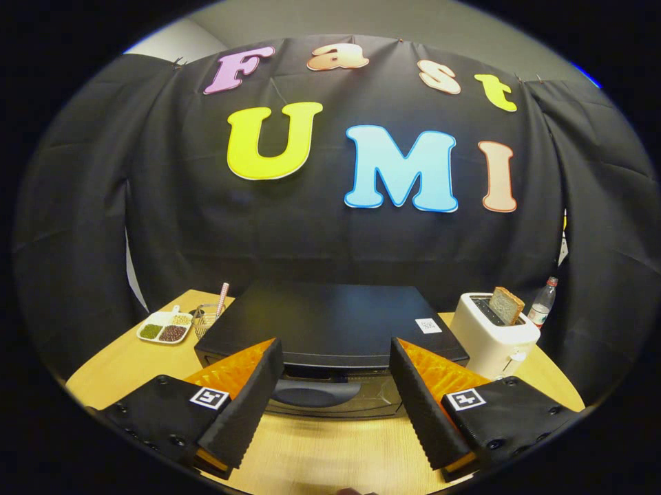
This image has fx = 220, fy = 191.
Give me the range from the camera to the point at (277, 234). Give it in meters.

0.641 m

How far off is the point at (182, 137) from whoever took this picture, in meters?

0.577 m

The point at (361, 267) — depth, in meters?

0.653 m

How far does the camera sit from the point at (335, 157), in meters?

0.588 m

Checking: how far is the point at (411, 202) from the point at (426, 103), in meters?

0.417 m

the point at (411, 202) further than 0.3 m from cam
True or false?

true

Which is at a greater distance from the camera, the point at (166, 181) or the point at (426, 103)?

the point at (166, 181)

